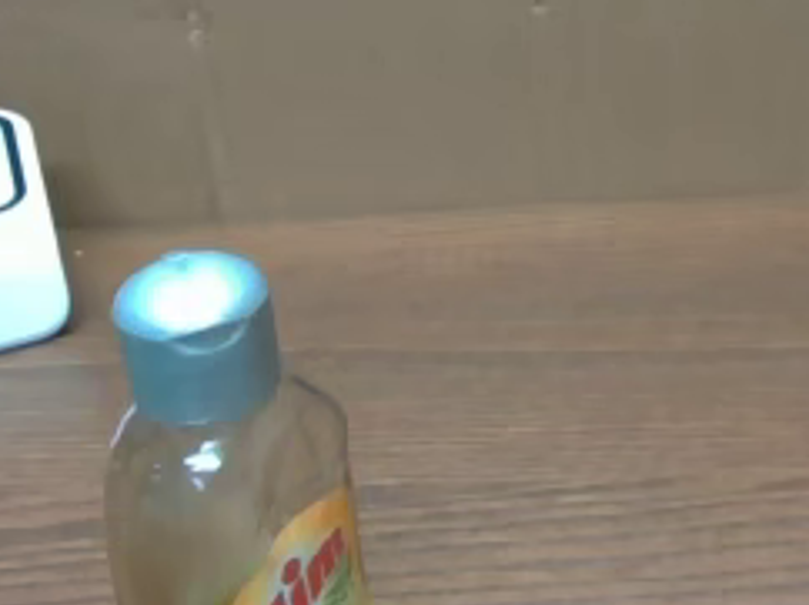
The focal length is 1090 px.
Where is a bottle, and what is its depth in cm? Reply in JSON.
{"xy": [242, 586], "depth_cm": 22.0}
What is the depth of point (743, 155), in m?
0.615
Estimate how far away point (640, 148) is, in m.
0.619
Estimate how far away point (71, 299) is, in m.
0.582
